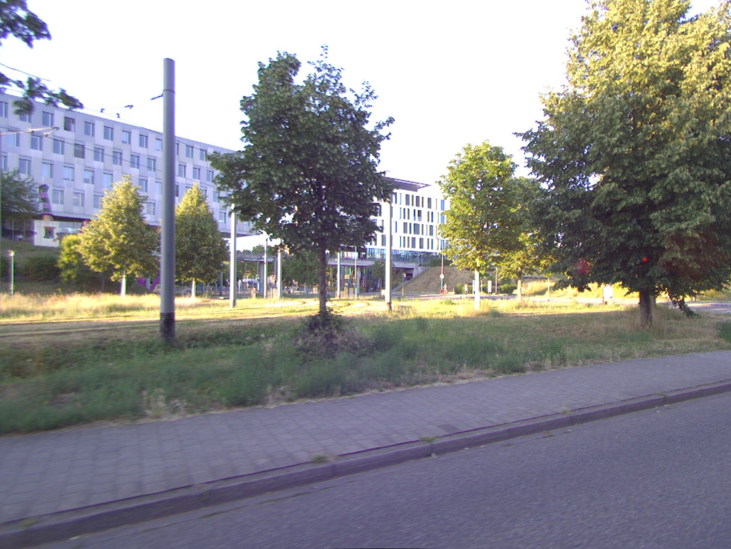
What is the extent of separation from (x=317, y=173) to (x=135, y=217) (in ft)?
109

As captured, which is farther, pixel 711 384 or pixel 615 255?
pixel 615 255

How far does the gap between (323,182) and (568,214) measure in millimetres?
7511

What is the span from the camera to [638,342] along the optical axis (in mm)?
10394

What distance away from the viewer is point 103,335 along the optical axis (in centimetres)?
1029

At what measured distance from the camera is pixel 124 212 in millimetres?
36432

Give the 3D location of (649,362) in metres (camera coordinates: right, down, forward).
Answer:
(5.33, 1.57, 8.19)

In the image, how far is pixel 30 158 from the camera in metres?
69.3

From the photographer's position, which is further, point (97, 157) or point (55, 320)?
point (97, 157)

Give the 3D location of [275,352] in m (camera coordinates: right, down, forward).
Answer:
(-1.53, 1.28, 7.71)

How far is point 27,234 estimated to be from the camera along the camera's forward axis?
5950 cm

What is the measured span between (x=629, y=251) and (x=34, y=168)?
268 feet

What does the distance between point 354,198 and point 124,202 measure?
3415 centimetres

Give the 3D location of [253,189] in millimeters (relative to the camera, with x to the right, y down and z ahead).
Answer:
(-2218, -1629, 9102)

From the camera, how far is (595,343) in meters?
9.71

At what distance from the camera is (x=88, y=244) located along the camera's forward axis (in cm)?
3540

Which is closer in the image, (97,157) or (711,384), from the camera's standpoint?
(711,384)

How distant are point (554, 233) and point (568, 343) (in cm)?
552

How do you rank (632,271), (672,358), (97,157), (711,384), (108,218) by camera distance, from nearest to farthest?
(711,384) < (672,358) < (632,271) < (108,218) < (97,157)

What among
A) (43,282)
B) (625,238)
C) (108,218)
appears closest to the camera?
(625,238)

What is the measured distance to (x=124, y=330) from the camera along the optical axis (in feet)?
36.3

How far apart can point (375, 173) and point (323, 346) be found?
11.4 ft

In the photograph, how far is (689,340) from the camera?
10.7 m
